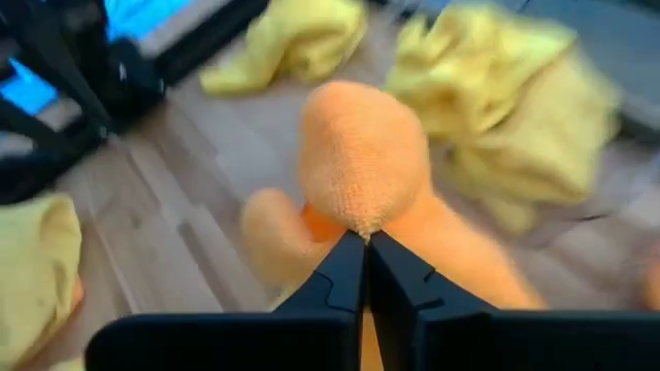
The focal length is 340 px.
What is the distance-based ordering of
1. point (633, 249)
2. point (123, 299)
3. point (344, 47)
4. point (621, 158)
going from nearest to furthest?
point (633, 249) → point (621, 158) → point (123, 299) → point (344, 47)

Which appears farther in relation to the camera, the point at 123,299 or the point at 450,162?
the point at 123,299

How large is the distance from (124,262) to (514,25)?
0.501m

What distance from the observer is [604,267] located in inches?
11.14

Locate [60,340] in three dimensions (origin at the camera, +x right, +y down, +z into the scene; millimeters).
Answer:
(-317, 178, 380)

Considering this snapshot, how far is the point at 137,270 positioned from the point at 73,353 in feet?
0.349

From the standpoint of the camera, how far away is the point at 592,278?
0.924ft

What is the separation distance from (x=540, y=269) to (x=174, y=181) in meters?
0.431

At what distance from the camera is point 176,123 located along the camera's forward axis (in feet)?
1.613

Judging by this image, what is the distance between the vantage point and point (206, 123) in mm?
477

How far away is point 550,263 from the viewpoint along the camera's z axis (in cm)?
29.5

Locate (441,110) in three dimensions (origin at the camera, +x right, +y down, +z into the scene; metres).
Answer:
(0.097, -0.069, 0.307)

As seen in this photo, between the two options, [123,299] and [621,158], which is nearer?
[621,158]

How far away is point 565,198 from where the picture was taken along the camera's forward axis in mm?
293

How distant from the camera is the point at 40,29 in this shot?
0.228 m

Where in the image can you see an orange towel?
(361, 170)

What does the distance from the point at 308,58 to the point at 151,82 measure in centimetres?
25.1

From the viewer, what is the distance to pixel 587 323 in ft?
0.113
